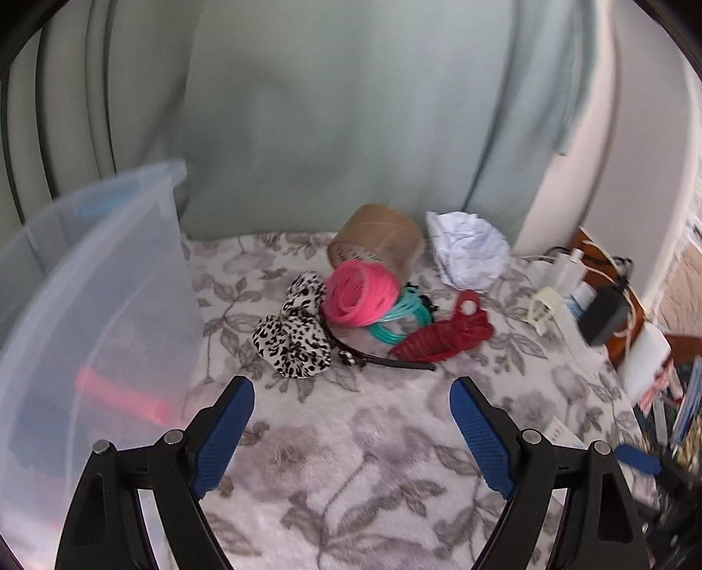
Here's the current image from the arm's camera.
the black headband seen at (x=388, y=363) camera range (mm): 231
nearest pick (the leopard-print scrunchie seen at (x=293, y=332), the brown tape roll seen at (x=379, y=240)): leopard-print scrunchie
the red hair clip seen at (x=447, y=333) camera range (mm): 234
